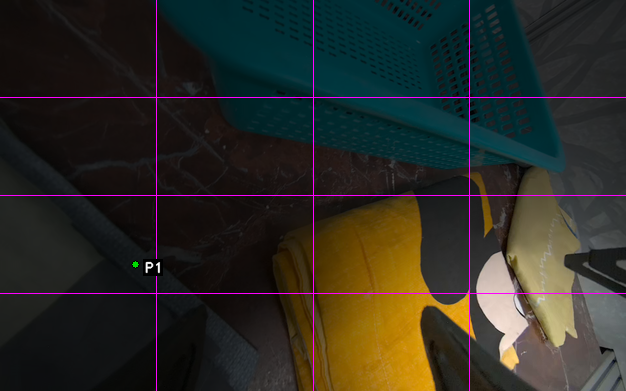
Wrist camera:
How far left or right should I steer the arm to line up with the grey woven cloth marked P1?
9.5 cm to the left.
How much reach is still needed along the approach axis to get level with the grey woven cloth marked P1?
2.7 cm.
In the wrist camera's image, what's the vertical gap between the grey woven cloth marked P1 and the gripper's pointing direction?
0.3 cm up.
